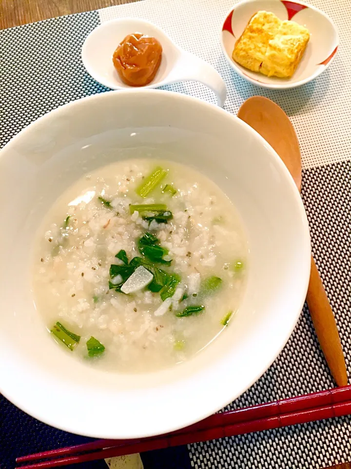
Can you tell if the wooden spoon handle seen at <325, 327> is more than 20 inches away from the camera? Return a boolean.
False

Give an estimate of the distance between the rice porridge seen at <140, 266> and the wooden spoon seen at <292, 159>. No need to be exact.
It comes to 5 inches.

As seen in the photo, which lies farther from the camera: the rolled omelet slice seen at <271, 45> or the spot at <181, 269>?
Looks like the rolled omelet slice seen at <271, 45>.

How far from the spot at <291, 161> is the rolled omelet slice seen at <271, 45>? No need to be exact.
Looks like 3 inches.

